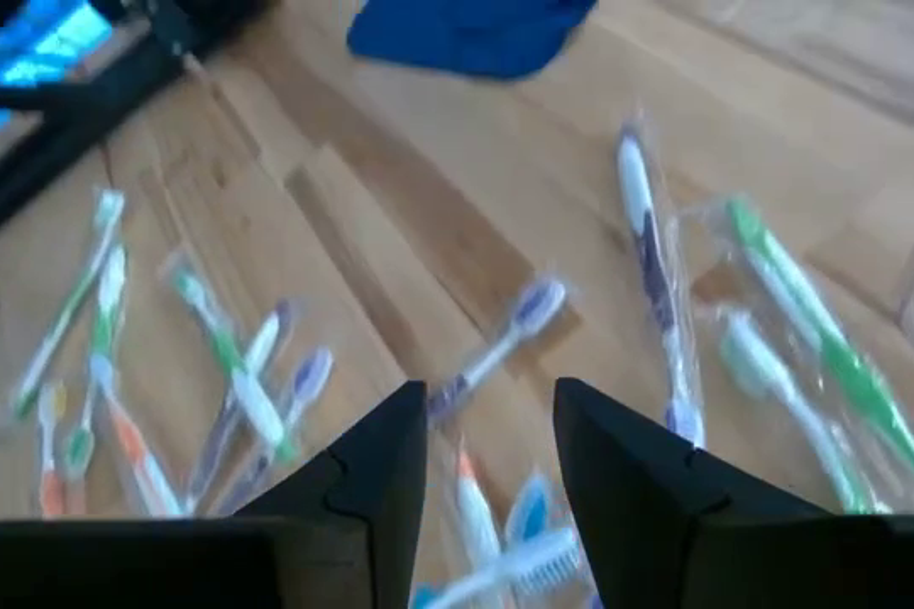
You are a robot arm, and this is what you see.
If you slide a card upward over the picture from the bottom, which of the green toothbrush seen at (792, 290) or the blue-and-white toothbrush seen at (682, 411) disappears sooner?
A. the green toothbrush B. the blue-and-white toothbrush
B
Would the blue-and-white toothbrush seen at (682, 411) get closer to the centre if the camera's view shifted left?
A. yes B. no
B
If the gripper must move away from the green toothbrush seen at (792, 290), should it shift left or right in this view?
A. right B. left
B
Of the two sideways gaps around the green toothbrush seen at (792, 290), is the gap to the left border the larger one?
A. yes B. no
A
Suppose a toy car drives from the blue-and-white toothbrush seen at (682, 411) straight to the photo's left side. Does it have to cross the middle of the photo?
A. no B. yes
B
